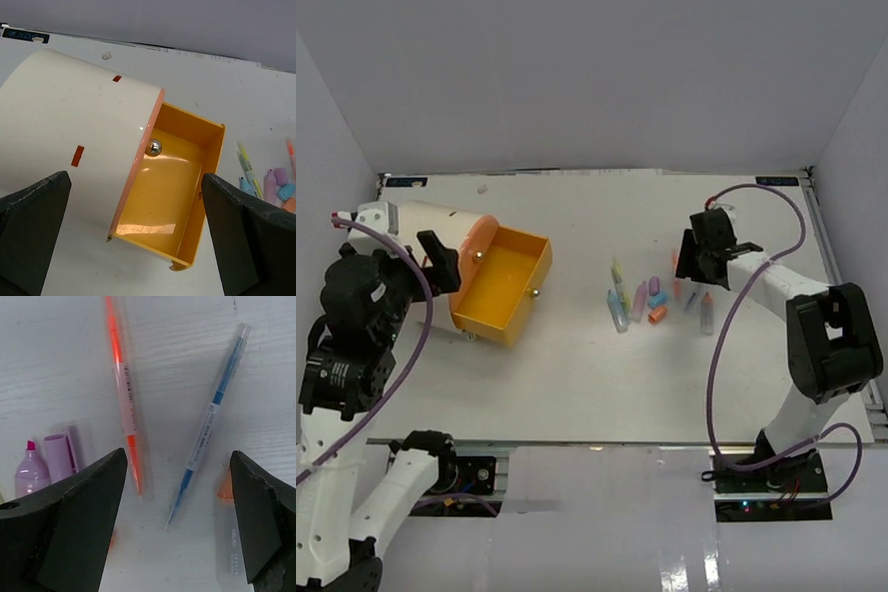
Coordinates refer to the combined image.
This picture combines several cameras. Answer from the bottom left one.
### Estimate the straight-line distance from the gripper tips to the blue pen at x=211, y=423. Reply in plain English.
52 mm away.

